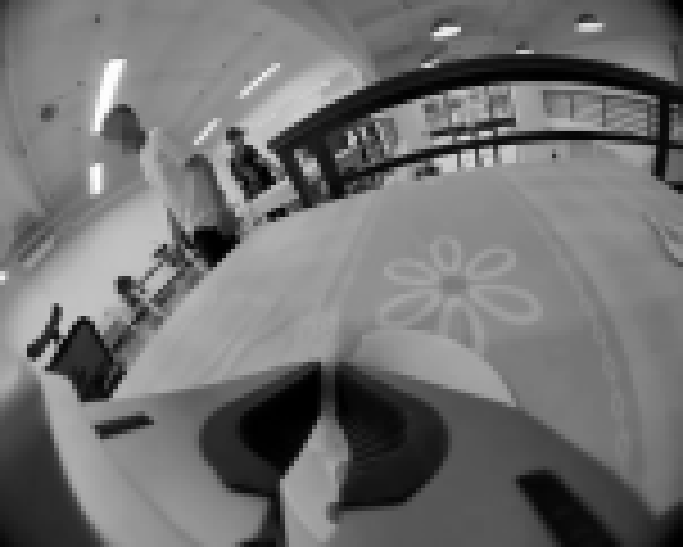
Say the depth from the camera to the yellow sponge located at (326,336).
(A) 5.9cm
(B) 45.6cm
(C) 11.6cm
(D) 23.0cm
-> C
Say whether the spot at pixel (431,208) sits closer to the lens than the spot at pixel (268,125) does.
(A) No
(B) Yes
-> B
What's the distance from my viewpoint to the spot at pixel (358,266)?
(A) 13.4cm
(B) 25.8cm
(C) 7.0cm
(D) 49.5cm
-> B
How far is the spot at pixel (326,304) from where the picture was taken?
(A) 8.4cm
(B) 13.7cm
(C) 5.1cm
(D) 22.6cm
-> D
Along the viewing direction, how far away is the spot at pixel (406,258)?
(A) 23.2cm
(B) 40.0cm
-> A
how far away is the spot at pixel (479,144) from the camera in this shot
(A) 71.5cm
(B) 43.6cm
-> B
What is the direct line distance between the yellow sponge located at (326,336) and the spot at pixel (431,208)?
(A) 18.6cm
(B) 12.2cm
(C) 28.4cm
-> C
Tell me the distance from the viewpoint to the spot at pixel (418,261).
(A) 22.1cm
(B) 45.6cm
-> A
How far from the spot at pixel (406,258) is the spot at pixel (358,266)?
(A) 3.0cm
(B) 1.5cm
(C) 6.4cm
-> C
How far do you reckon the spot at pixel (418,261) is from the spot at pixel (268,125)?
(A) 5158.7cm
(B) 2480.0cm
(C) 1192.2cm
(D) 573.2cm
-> D
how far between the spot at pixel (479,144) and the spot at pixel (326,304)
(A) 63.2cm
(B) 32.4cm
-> A
